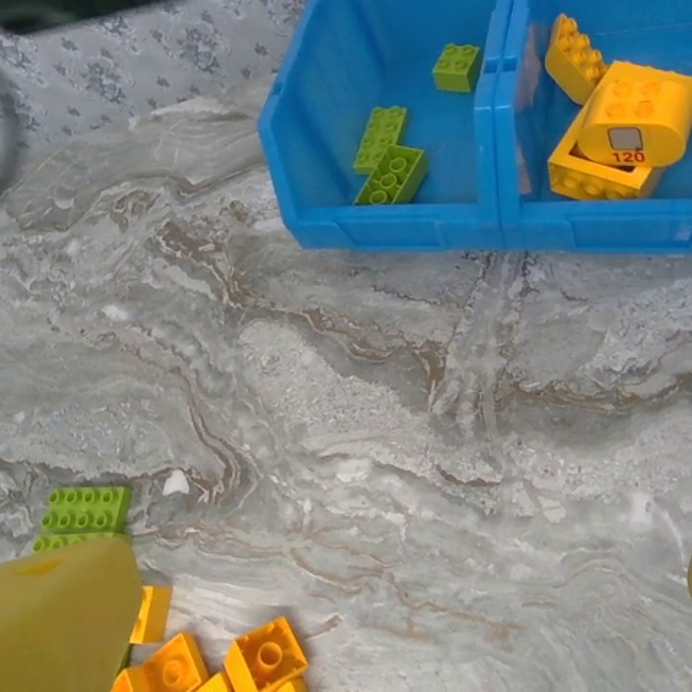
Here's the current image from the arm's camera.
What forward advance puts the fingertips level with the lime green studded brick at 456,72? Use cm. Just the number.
44.0
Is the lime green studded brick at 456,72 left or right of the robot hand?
right
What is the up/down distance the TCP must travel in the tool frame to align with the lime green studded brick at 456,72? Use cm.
7.9 up
